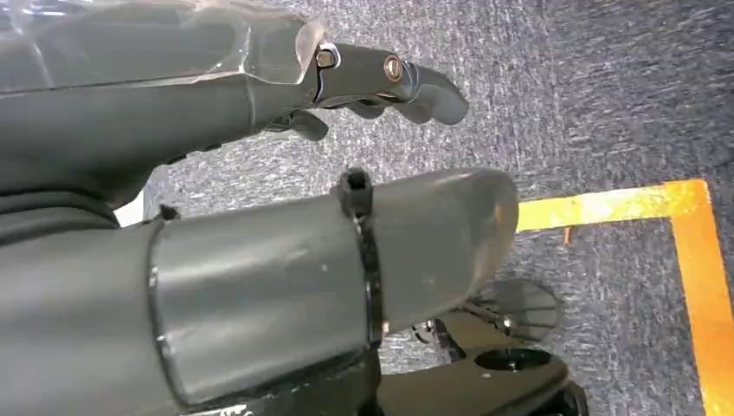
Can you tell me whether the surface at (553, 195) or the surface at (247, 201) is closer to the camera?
The surface at (553, 195)
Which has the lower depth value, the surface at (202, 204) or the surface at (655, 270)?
The surface at (655, 270)
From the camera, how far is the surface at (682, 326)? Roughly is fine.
19 inches
